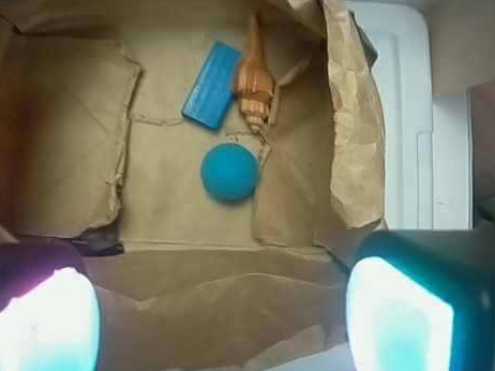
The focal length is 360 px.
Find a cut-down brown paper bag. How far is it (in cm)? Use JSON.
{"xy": [45, 146], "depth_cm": 26.8}
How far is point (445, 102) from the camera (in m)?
0.285
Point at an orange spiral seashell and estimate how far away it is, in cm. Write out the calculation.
Position in the image: (254, 77)
Edge pixels: (236, 69), (272, 76)
Size in the image = √((272 − 236)² + (76 − 69)²) = 37 px
Physical size ≈ 2.6 cm
Depth = focal length × physical size ÷ size in the image = 360 × 2.6 ÷ 37 = 25.3 cm
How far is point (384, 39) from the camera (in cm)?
28.9
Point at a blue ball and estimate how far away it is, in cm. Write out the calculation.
Position in the image: (230, 173)
Edge pixels: (230, 143), (230, 203)
Size in the image = 203 − 143 = 60 px
Physical size ≈ 4.2 cm
Depth = focal length × physical size ÷ size in the image = 360 × 4.2 ÷ 60 = 25.2 cm
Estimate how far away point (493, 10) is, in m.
0.213
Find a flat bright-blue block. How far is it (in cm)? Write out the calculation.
Position in the image: (210, 100)
Edge pixels: (198, 122), (234, 48)
Size in the image = √((234 − 198)² + (122 − 48)²) = 82 px
Physical size ≈ 6.2 cm
Depth = focal length × physical size ÷ size in the image = 360 × 6.2 ÷ 82 = 27.2 cm
